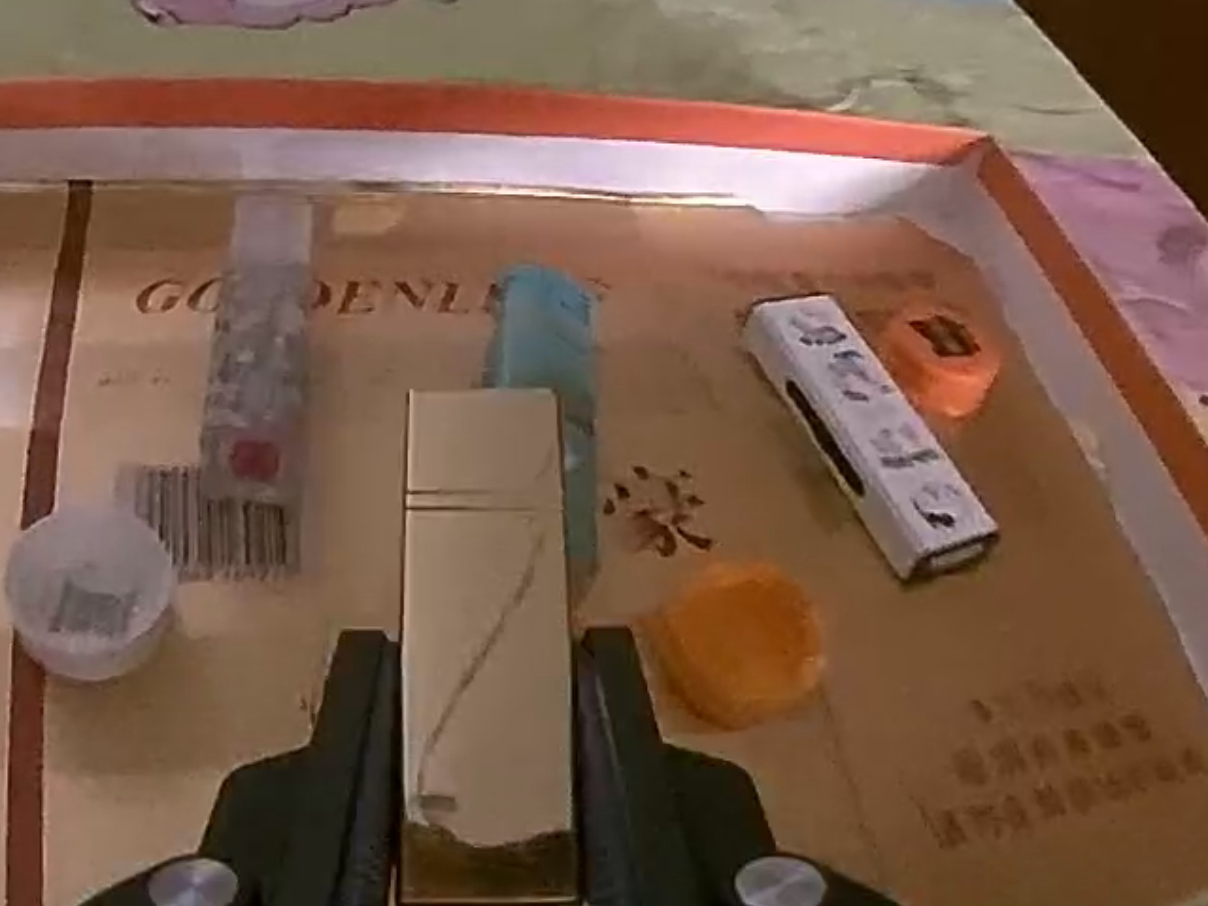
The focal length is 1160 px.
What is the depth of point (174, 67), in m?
0.343
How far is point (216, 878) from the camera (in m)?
0.081
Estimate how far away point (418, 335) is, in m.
0.267
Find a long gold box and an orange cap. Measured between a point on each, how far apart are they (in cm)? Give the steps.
Long gold box: pixel (484, 631), depth ≈ 11.9 cm
Orange cap: pixel (733, 642), depth ≈ 20.9 cm
Difference across the image ≈ 5.2 cm
Depth difference = 20.9 − 11.9 = 9.0 cm
Total distance = √(difference across the image² + depth difference²) = √(5.2² + 9.0²) = 10.4 cm
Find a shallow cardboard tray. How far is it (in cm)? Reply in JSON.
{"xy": [1112, 344], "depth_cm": 27.7}
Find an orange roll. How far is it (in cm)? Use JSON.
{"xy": [948, 361], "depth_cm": 27.4}
